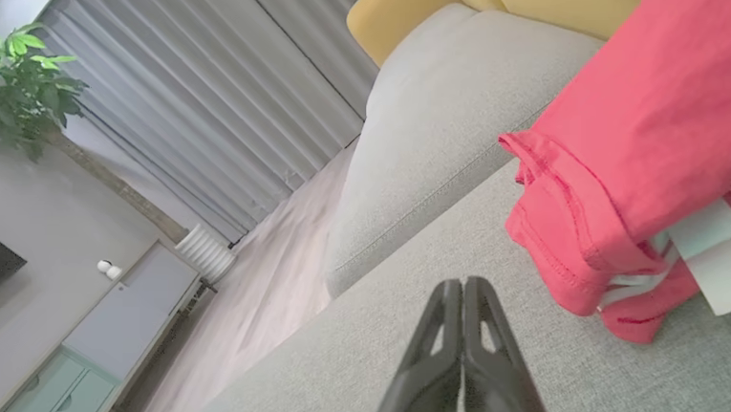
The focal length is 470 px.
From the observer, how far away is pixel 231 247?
4.531 meters

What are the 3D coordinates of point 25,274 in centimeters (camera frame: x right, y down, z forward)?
(-184.5, 39.0, 289.4)

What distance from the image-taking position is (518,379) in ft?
0.230

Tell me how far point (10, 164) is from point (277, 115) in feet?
5.629

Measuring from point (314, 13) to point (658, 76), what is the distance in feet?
12.584

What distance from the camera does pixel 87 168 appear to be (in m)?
3.606

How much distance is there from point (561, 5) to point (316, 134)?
133.12 inches

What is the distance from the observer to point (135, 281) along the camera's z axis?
291.2 centimetres

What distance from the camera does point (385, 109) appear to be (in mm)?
1239

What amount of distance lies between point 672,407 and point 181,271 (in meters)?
3.368

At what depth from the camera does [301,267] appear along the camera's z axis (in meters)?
2.266

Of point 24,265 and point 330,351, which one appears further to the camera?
point 24,265

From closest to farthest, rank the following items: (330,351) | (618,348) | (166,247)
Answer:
(618,348) < (330,351) < (166,247)

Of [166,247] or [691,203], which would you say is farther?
[166,247]

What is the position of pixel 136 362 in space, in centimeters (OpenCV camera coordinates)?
(-115.3, 80.3, 255.9)

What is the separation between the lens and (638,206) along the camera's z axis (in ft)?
0.518

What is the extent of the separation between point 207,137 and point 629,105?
4255mm

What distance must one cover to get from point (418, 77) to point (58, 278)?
2714 millimetres

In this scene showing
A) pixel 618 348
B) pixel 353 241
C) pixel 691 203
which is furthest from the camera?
pixel 353 241

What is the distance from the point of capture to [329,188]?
3.251 metres

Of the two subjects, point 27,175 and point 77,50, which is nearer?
point 27,175

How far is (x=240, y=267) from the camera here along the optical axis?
3.437 meters

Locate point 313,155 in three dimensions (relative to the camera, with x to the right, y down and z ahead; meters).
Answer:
(-0.415, -0.415, 4.165)
